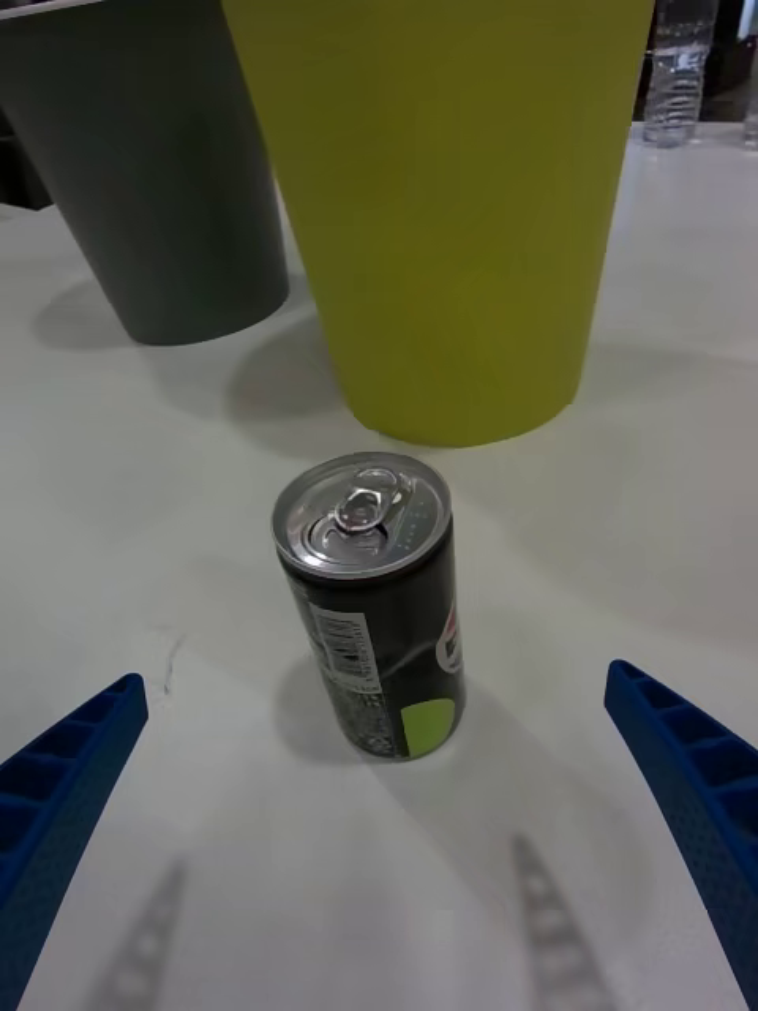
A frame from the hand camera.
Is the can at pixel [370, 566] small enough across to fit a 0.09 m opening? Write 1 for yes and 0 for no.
1
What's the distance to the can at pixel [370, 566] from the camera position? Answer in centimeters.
Somewhere near 16.1 cm.
